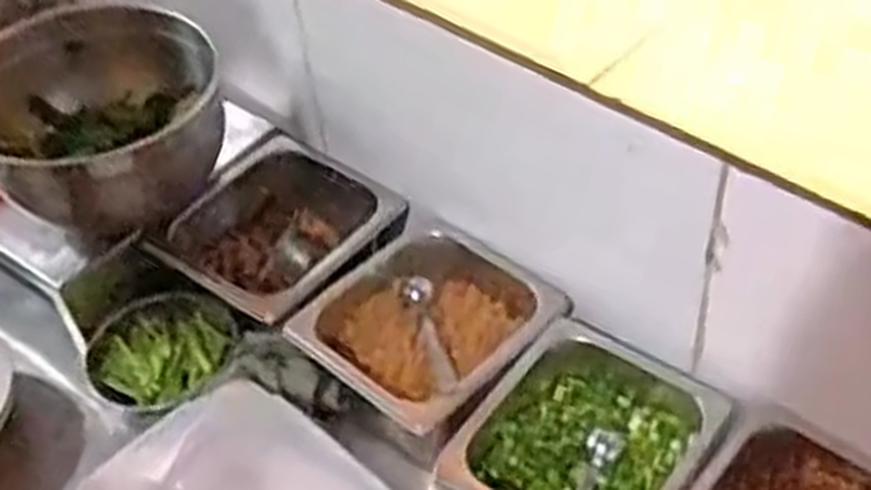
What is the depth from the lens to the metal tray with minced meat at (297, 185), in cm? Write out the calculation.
Edge pixels: (139, 247), (407, 204)
True size across the view ≈ 24.5 cm
Size in the image = √((407 - 139)² + (247 - 204)²) = 271 px
Focal length ≈ 1090 px
Depth = focal length × true size / size in the image = 1090 × 24.5 / 271 = 98.5 cm
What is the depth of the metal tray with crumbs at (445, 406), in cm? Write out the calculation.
Edge pixels: (532, 270), (379, 432)
True size across the view ≈ 18.4 cm
Size in the image = √((532 - 379)² + (432 - 270)²) = 223 px
Depth = focal length × true size / size in the image = 1090 × 18.4 / 223 = 89.9 cm
